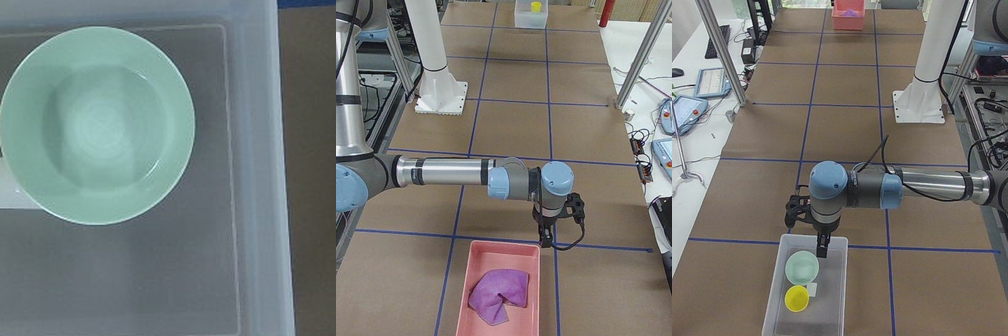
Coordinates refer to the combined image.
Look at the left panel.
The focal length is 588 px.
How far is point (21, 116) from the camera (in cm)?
37.6
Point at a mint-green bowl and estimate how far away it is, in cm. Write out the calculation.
Location: (99, 140)
Edge pixels: (96, 27), (96, 224)
Size in the image = 224 - 27 = 197 px
Physical size ≈ 12.2 cm
Depth = focal length × physical size / size in the image = 588 × 12.2 / 197 = 36.4 cm
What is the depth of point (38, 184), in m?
0.372
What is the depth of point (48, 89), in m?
0.392
